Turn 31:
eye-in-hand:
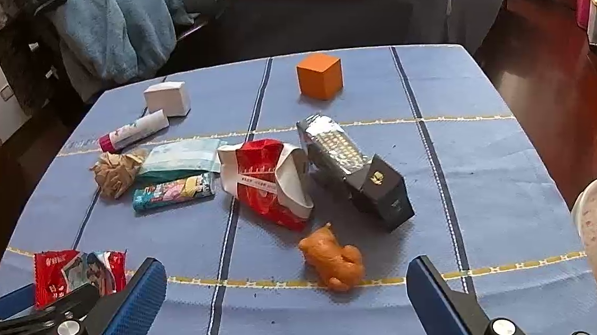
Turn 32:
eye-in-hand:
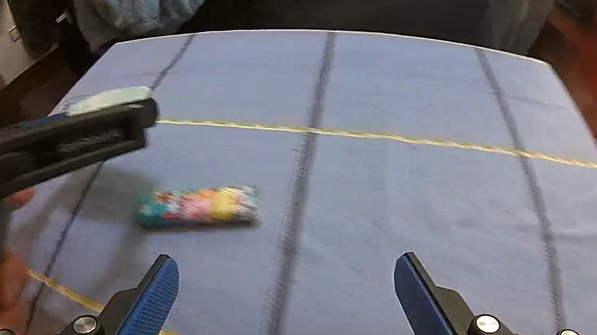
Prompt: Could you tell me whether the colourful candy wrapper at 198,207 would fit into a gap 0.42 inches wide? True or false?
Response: false

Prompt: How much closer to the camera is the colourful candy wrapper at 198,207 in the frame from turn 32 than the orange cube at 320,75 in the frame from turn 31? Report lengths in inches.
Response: 5.1 inches

